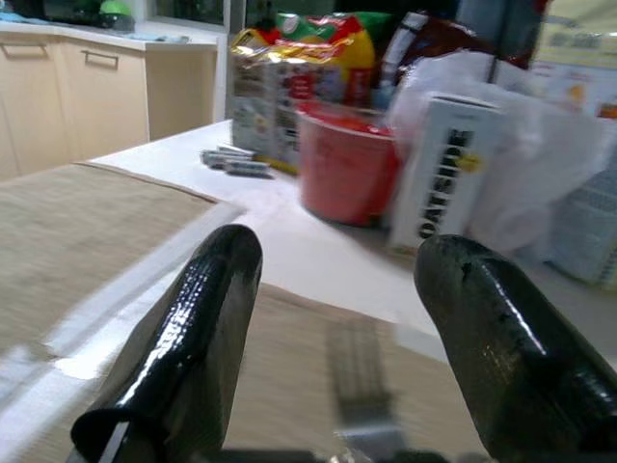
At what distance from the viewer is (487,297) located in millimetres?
70

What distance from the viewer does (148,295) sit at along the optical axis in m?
0.22

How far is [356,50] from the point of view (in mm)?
394

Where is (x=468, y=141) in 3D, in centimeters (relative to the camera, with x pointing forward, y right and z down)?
(24.2, 10.2, -5.3)

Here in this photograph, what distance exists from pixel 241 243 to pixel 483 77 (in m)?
0.27

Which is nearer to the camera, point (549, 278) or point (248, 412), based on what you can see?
point (248, 412)

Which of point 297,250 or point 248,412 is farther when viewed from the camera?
point 297,250

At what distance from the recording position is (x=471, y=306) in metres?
0.07

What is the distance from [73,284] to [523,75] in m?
0.35

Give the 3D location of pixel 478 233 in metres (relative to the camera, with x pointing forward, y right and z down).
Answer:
(0.279, 0.125, 0.005)

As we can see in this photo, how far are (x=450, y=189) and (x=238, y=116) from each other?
0.28 meters

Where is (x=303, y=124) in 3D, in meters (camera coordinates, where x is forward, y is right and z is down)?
(0.329, -0.002, -0.086)

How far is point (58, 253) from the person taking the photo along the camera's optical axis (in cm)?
24.2

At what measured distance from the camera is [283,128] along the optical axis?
0.42 metres

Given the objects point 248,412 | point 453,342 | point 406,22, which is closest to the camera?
point 453,342

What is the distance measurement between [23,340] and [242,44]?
0.37 meters

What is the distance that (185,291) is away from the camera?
6.6 cm

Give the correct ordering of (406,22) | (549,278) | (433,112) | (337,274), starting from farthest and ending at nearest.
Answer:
(406,22) → (549,278) → (337,274) → (433,112)

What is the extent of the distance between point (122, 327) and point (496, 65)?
0.30 metres

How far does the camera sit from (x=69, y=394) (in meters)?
0.16

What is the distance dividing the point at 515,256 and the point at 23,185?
0.41 meters

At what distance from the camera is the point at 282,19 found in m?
0.50

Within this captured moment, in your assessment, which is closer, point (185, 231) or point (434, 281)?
point (434, 281)
